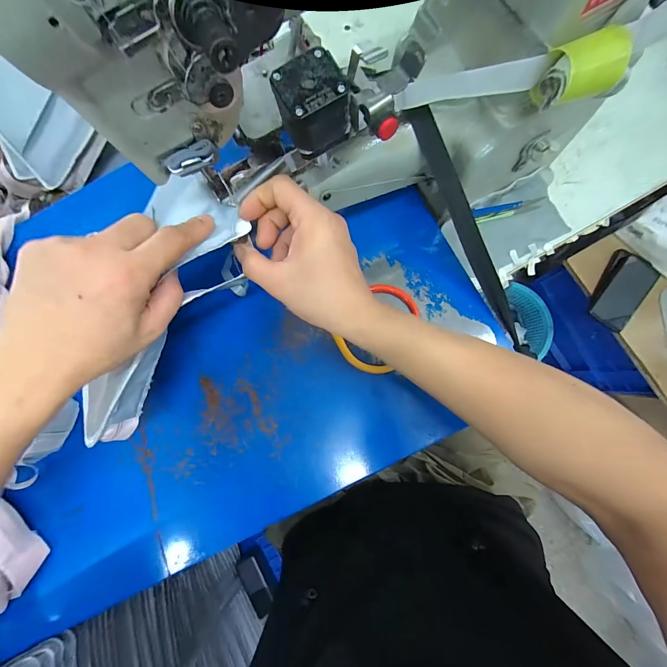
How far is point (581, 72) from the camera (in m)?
0.22
